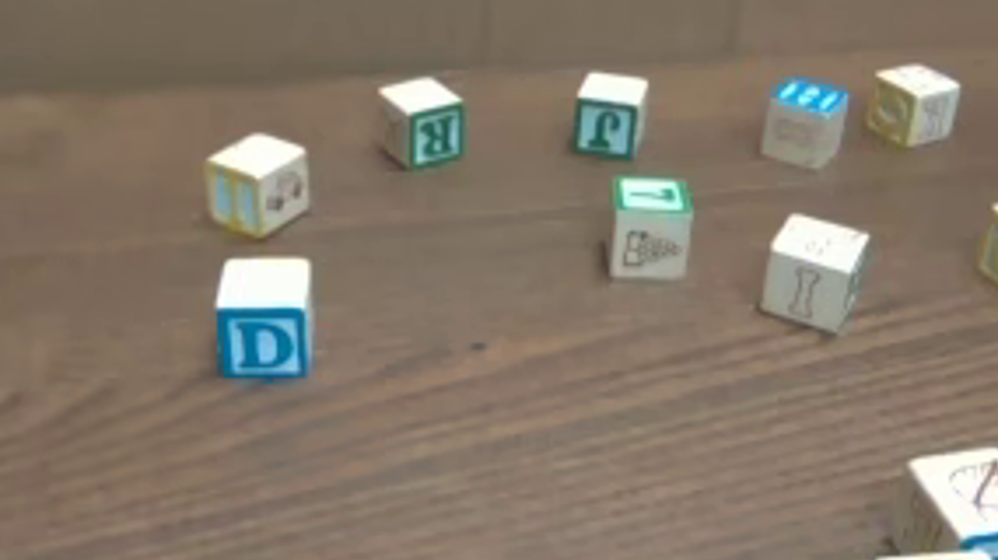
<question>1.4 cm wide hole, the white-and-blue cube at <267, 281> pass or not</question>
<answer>Nope</answer>
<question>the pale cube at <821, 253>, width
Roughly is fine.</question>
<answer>I'd put it at 3 cm.</answer>
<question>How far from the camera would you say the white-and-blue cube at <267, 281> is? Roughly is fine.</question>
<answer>It's about 39 cm away.</answer>
